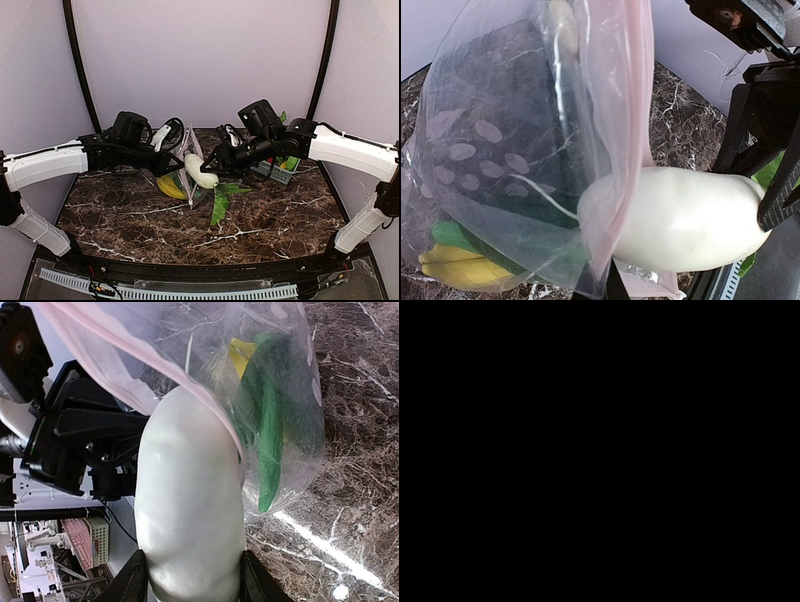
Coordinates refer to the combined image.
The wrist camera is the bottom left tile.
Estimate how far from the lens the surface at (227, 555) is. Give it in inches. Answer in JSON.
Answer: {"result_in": 3.2}
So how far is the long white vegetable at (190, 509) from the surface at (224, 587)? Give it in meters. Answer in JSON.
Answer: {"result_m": 0.037}
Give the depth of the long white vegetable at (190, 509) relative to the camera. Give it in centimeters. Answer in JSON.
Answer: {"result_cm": 8.2}
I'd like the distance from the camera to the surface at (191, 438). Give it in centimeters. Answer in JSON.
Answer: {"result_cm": 8.8}
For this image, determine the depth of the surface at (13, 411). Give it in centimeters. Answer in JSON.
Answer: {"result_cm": 10.3}
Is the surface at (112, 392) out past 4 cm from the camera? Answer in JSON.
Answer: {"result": true}
